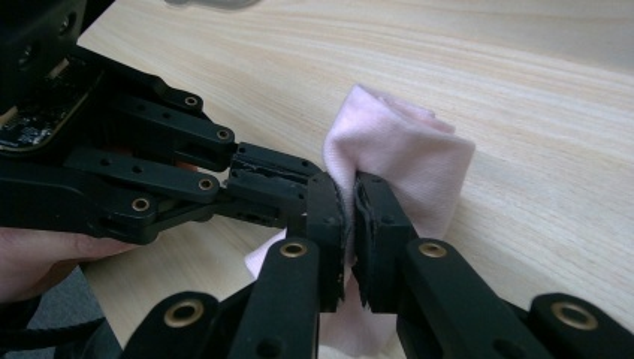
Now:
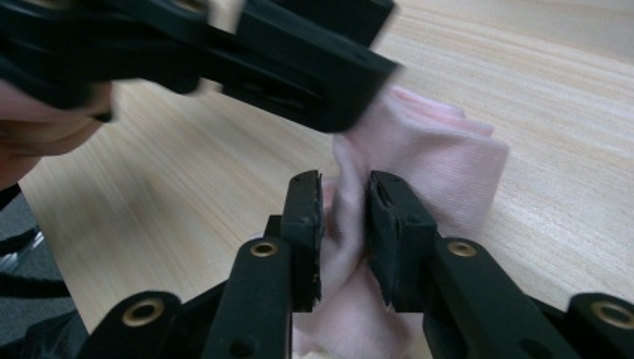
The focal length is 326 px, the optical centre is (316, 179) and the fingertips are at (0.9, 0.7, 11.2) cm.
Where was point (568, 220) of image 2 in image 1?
[527, 202]
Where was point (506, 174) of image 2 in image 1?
[472, 167]
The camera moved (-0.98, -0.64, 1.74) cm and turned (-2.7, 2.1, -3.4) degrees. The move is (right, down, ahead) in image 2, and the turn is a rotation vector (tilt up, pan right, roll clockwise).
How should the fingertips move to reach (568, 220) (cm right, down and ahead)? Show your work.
Match in image 1: (527, 202)
Lens distortion: small
Without the rotation = (527, 202) rotated by (2.7, -2.1, 3.4) degrees = (509, 198)
Parallax in x = 509 - 568 = -59 px
Pixels from centre = 509 - 316 = 193 px
Depth = (focal length × move right - pixels from centre × move ahead) / parallax = (326 × (-0.98) - 193 × 1.74) / (-59) = (-319.48 - 335.82) / (-59) = -655.3 / (-59) = 11.1 cm
Right of the camera = (x - centre x) × depth / focal length = (568 - 316) × 11.1 / 326 = 8.6 cm
Down from the camera = (y - centre y) × depth / focal length = (220 - 179) × 11.1 / 326 = 1.4 cm
From the fingertips = (right, down, depth) - fingertips = (8.6, 1.4, 11.1) - (0.9, 0.7, 11.2) = (7.7, 0.7, -0.1) cm
If I closed now, would that point be between the fingertips? no
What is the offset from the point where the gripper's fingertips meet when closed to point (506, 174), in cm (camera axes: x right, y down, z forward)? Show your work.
Match in image 1: (472, 167)
Lens distortion: small
Without the rotation = (472, 167) rotated by (2.7, -2.1, 3.4) degrees = (459, 161)
Parallax in x = 459 - 506 = -47 px
Pixels from centre = 459 - 316 = 143 px
Depth = (focal length × move right - pixels from centre × move ahead) / parallax = (326 × (-0.98) - 143 × 1.74) / (-47) = (-319.48 - 248.82) / (-47) = -568.3 / (-47) = 12.1 cm
Right of the camera = (x - centre x) × depth / focal length = (506 - 316) × 12.1 / 326 = 7.1 cm
Down from the camera = (y - centre y) × depth / focal length = (174 - 179) × 12.1 / 326 = -0.2 cm
From the fingertips = (right, down, depth) - fingertips = (7.1, -0.2, 12.1) - (0.9, 0.7, 11.2) = (6.2, -0.9, 0.9) cm
If I closed now, would that point be between the fingertips? no
